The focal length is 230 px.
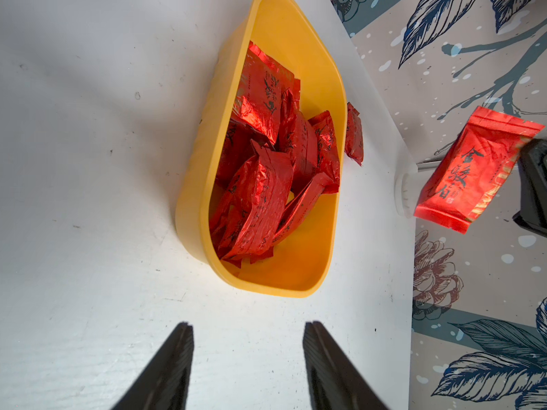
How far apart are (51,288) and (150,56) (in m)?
0.17

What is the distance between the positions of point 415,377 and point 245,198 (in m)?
0.86

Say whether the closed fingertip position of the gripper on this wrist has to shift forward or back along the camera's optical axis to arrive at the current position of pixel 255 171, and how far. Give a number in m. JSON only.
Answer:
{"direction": "forward", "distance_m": 0.069}

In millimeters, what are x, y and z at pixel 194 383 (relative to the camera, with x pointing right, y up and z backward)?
(-69, -146, -197)

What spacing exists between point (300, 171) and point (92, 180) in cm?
16.6

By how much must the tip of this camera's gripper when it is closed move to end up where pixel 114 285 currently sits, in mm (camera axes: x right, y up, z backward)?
(-103, -4, -57)

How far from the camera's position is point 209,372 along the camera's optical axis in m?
0.21

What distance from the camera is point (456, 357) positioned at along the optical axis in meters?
0.69

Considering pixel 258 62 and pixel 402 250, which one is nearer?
pixel 258 62

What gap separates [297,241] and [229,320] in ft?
0.36

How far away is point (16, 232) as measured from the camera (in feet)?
0.38

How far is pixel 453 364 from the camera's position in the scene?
0.69m

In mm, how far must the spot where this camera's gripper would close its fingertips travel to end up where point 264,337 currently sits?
190

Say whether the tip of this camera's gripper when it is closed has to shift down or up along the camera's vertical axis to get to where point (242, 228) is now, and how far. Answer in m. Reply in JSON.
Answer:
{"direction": "up", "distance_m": 0.033}

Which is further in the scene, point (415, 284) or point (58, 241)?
point (415, 284)

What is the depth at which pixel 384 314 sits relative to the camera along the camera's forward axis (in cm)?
54.9

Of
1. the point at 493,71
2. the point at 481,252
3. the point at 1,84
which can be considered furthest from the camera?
the point at 481,252

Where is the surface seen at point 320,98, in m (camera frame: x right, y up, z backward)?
(0.058, 0.126, -0.295)

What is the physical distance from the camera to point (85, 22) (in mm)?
142

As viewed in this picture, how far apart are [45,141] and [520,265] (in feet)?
3.21

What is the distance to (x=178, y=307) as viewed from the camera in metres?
0.19

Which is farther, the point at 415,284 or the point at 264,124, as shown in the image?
the point at 415,284

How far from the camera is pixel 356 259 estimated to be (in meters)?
0.45

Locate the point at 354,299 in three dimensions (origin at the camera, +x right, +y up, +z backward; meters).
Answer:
(0.141, -0.158, -0.433)

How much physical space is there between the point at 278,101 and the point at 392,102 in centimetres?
57.8

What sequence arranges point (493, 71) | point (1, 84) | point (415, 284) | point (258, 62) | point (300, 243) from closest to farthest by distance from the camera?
1. point (1, 84)
2. point (258, 62)
3. point (300, 243)
4. point (493, 71)
5. point (415, 284)

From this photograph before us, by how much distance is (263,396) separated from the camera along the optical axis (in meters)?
0.26
